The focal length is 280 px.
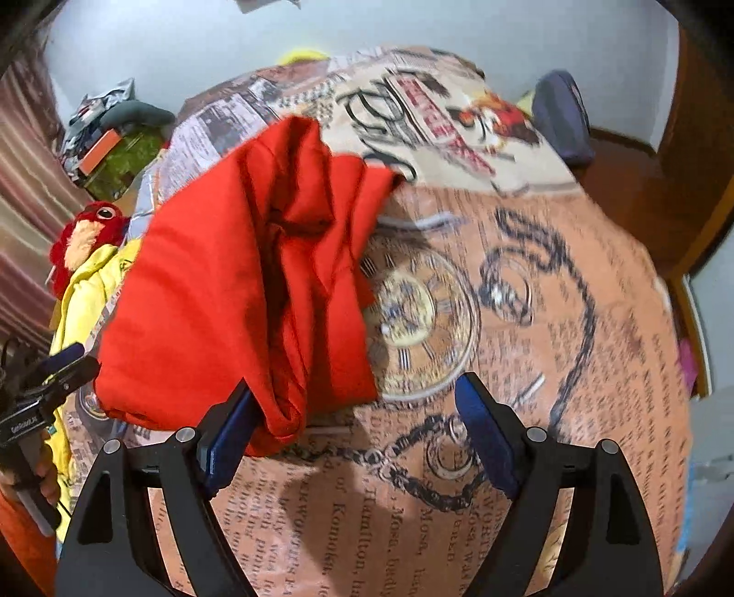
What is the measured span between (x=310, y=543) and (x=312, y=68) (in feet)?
2.52

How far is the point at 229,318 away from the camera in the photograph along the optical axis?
0.10 m

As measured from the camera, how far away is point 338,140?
28.8 cm

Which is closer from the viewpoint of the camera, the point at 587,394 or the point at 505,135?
the point at 587,394

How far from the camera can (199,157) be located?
17.70 inches

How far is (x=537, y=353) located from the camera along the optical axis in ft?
0.53

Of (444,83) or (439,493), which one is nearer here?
(439,493)

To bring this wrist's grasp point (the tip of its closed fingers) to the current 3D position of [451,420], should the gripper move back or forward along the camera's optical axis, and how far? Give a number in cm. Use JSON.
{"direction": "forward", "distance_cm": 3.0}

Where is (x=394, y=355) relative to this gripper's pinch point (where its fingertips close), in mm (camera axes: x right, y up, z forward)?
(24, 2, 58)

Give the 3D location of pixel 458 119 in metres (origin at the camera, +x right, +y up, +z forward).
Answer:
(0.154, 0.282, 0.343)

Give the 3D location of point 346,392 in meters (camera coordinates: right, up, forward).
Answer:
(-0.007, -0.050, 0.156)

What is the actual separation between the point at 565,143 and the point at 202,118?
132.7 centimetres

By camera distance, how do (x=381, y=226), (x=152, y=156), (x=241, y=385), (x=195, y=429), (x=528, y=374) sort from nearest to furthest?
1. (x=195, y=429)
2. (x=241, y=385)
3. (x=528, y=374)
4. (x=381, y=226)
5. (x=152, y=156)

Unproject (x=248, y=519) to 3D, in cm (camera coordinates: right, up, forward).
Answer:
(-6.3, -12.5, 11.9)

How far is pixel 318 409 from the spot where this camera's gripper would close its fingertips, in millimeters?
45

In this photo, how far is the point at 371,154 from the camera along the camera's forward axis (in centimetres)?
27.5

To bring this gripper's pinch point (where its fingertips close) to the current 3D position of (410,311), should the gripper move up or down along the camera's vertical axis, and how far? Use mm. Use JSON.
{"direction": "up", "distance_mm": 32}

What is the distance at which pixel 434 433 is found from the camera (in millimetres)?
154

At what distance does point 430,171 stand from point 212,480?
11.89 inches

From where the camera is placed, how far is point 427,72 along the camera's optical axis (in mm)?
370

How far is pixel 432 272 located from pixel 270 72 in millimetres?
663

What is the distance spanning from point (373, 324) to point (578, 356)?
0.15 meters

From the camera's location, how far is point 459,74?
39.4 cm

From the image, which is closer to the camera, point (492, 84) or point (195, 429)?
point (195, 429)

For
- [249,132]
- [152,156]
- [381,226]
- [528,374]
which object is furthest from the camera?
[152,156]

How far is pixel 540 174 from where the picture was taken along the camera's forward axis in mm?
281
